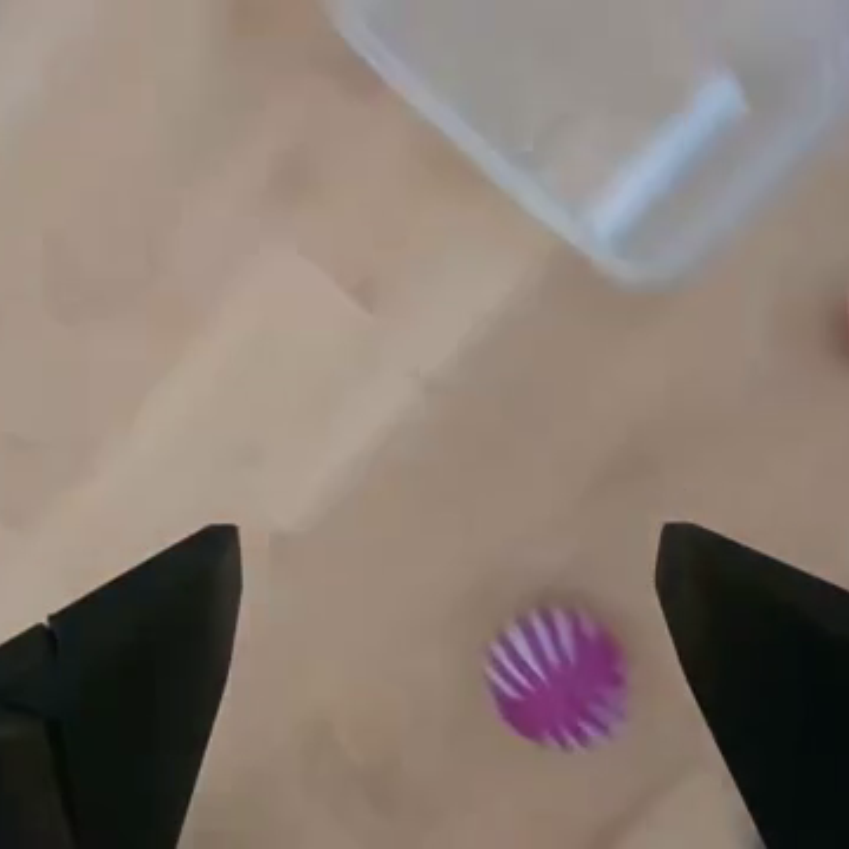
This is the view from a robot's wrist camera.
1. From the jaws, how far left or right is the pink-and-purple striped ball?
Should be 5.8 cm right.
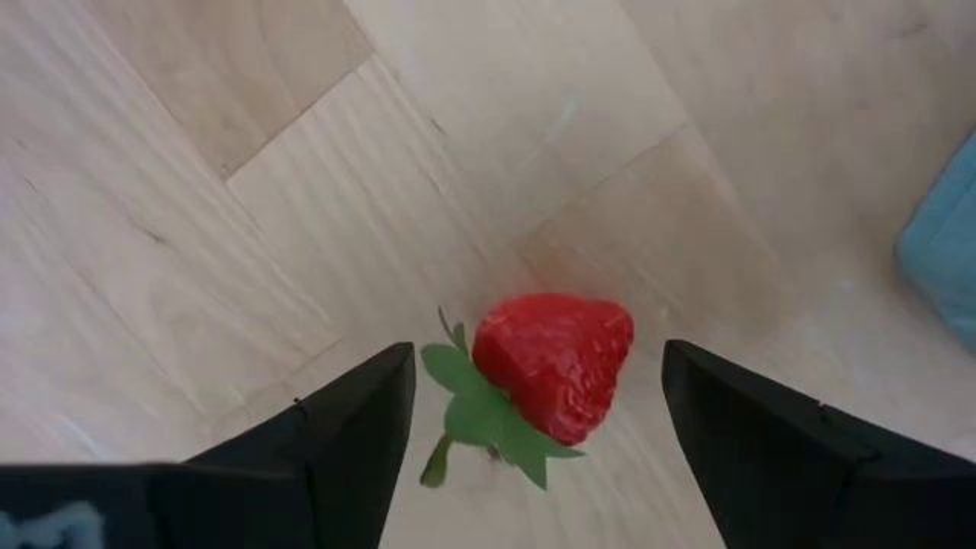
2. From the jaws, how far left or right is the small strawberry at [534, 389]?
Should be 0.2 cm left.
